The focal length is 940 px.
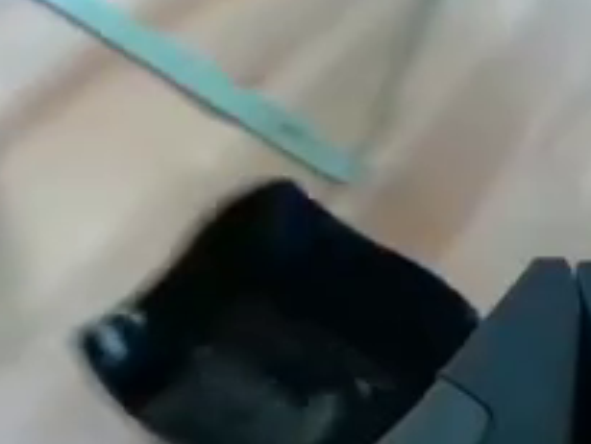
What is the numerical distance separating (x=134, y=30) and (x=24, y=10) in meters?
0.037

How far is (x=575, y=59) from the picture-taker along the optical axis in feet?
1.376

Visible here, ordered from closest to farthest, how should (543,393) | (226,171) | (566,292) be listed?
(543,393)
(566,292)
(226,171)

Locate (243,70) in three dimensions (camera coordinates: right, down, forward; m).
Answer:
(-0.019, -0.058, 0.365)

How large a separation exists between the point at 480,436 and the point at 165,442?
21.5 cm

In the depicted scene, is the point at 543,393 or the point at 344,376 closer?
the point at 543,393

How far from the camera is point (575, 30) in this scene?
1.425 feet

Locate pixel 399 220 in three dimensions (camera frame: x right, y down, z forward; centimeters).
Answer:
(3.8, -0.1, 33.6)

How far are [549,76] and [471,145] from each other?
0.221 ft

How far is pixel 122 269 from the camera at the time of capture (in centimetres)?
30.1

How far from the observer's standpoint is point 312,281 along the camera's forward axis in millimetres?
289

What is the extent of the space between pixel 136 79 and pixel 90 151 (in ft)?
0.124

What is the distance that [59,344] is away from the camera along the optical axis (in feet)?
0.926

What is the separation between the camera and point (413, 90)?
38.1 centimetres

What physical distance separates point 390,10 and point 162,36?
103 mm

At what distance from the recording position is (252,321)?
293 millimetres

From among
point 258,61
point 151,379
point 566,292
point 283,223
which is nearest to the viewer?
point 566,292

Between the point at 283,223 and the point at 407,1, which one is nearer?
the point at 283,223

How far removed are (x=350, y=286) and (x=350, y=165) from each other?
0.073 metres

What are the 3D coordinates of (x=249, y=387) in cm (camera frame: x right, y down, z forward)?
(-1.2, 4.7, 28.4)

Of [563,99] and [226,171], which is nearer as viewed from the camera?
[226,171]

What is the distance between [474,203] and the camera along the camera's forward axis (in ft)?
1.145

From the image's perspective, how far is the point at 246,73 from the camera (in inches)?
14.34
